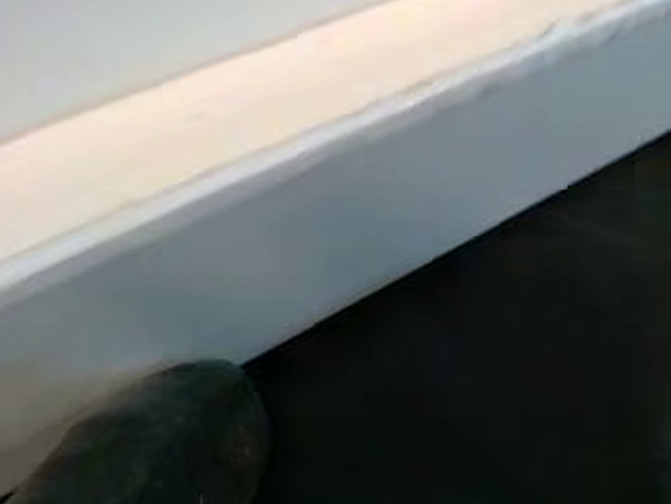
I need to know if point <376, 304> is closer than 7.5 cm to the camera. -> no
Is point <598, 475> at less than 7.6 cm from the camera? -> no
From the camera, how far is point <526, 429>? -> 11.3 cm
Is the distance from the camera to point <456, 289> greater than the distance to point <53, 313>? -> yes
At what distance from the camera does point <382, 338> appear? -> 12.0 cm
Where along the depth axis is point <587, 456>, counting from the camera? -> 11.0 cm
